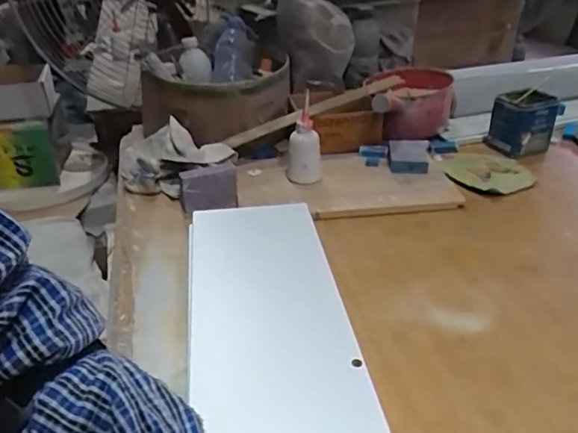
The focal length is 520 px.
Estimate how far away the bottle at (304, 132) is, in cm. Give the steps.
Edges: (306, 89), (306, 184)
True size ≈ 17.8 cm
Apparent size = 184 − 89 = 95 px
Depth = focal length × true size ÷ apparent size = 520 × 17.8 ÷ 95 = 97.4 cm
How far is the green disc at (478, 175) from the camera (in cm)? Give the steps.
Edges: (437, 168), (535, 176)
True size ≈ 19.1 cm
Apparent size = √((535 − 437)² + (176 − 168)²) = 98 px
Depth = focal length × true size ÷ apparent size = 520 × 19.1 ÷ 98 = 101.3 cm
